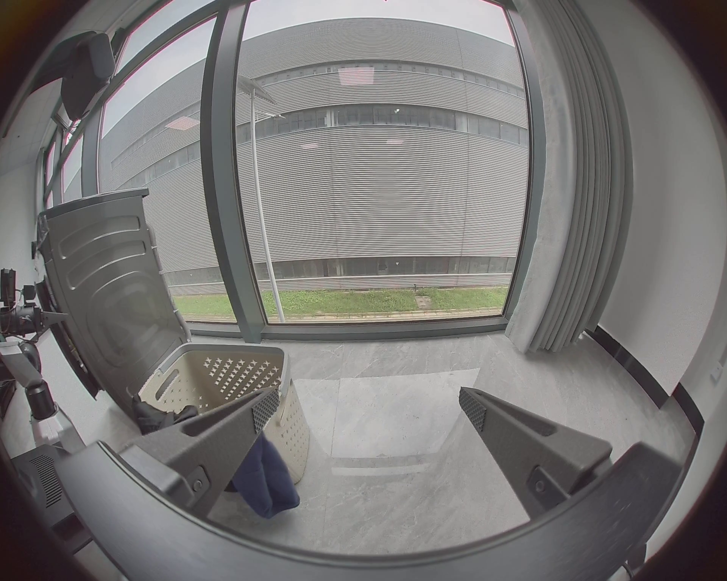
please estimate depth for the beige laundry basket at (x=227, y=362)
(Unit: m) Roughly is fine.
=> 0.47 m
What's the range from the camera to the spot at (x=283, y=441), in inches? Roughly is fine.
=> 13 in
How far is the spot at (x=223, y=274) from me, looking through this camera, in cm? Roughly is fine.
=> 77 cm
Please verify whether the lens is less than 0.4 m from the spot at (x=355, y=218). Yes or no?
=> No
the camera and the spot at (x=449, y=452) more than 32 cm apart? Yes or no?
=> Yes
